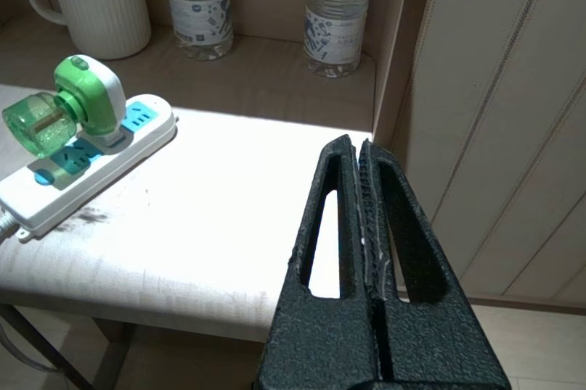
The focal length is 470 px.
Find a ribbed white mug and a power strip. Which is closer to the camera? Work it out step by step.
Ribbed white mug: at (119, 29), depth ≈ 57.3 cm
Power strip: at (54, 185), depth ≈ 42.2 cm
Compare the depths: 42.2 < 57.3
Answer: power strip
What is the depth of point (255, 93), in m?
0.57
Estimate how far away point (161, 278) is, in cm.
40.3
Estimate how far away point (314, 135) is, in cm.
51.9
